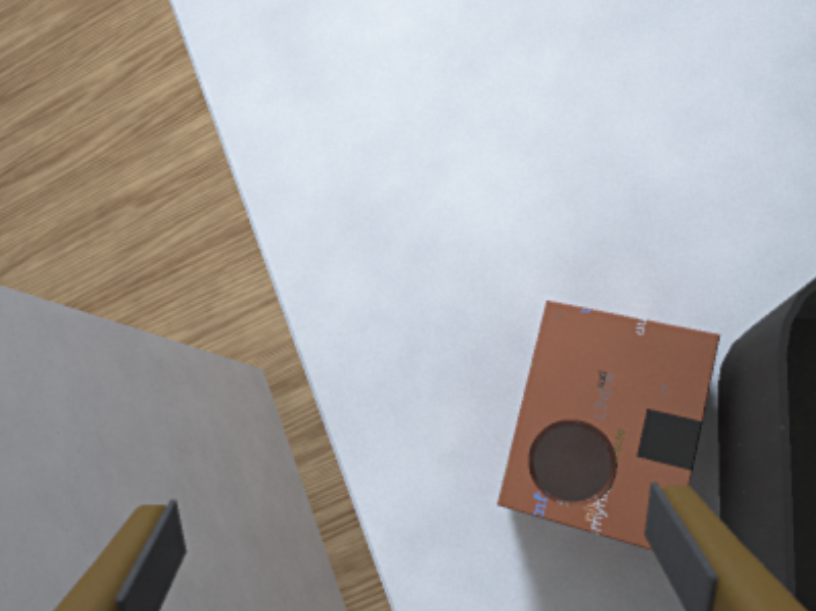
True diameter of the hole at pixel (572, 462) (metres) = 0.024
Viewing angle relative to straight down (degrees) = 20
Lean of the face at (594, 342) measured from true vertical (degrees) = 90
